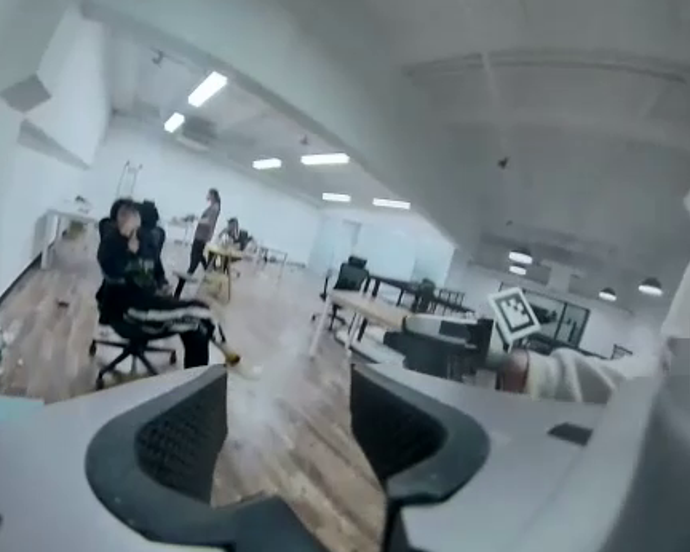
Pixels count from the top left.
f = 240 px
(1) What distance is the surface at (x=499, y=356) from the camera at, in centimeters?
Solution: roughly 29.0 centimeters
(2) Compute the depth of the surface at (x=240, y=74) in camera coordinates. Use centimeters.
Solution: roughly 122.2 centimeters
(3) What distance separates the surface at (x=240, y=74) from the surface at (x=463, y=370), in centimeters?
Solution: roughly 196.7 centimeters
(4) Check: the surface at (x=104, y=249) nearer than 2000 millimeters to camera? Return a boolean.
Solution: true
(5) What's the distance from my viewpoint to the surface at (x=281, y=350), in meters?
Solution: roughly 2.553 meters
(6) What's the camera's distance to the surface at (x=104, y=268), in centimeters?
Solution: roughly 94.0 centimeters
